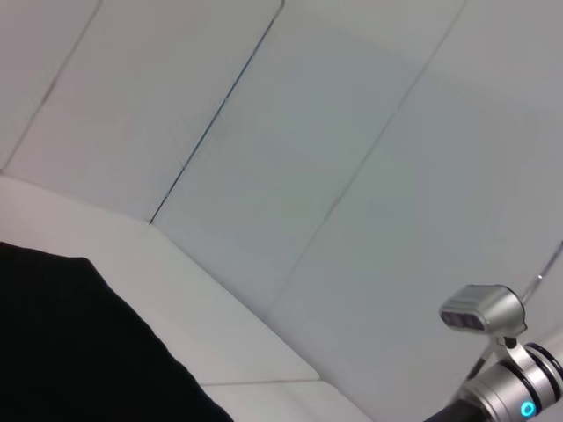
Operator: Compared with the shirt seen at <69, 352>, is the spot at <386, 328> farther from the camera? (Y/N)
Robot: Y
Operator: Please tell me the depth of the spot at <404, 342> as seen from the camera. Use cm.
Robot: About 96.0 cm from the camera.
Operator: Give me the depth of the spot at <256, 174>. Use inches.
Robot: Maybe 46.2 in.
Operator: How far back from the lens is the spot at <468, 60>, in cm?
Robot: The camera is 99.2 cm from the spot at <468, 60>.
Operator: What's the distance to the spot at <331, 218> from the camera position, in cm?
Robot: Approximately 107.3 cm.
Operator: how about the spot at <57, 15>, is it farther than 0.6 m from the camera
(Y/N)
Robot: Y
